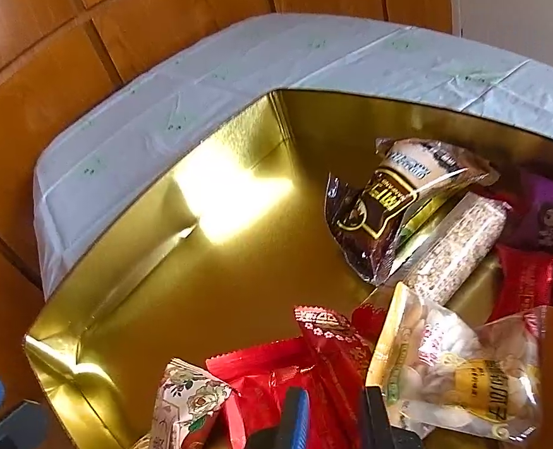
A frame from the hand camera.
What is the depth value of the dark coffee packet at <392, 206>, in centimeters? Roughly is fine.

20 cm

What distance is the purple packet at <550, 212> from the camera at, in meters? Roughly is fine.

0.17 m

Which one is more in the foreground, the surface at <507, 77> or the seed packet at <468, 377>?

the seed packet at <468, 377>

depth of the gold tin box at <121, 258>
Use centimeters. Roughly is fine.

26 cm

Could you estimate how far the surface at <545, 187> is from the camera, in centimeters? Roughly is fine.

18 cm

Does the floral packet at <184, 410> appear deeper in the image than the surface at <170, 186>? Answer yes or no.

no

